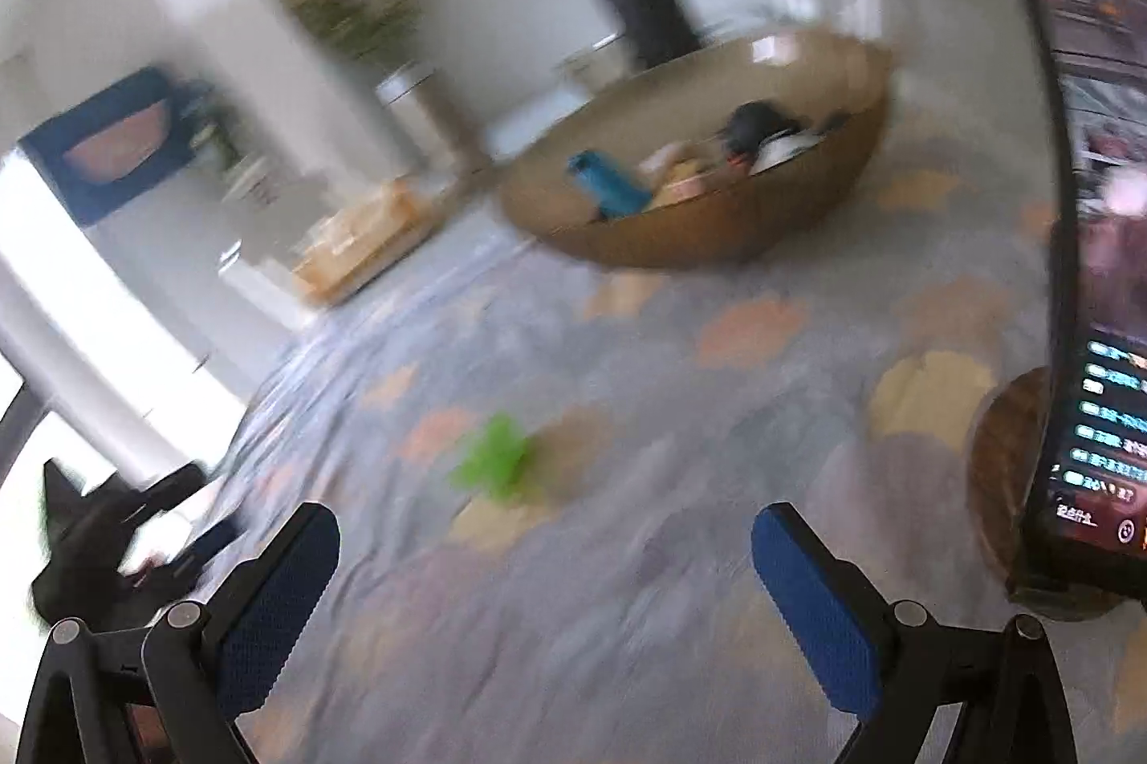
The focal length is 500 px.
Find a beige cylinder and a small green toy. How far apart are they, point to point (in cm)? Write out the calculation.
Beige cylinder: at (433, 118), depth ≈ 55.3 cm
Small green toy: at (497, 459), depth ≈ 23.2 cm
Difference across the image ≈ 37.3 cm
Depth difference = 55.3 - 23.2 = 32.1 cm
Total distance = √(difference across the image² + depth difference²) = √(37.3² + 32.1²) = 49.2 cm
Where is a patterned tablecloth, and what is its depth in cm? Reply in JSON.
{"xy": [617, 439], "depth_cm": 21.8}
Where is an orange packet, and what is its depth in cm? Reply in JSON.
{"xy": [368, 234], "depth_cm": 57.8}
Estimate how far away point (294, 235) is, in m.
0.840
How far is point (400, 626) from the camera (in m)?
0.206
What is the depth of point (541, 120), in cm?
76.0
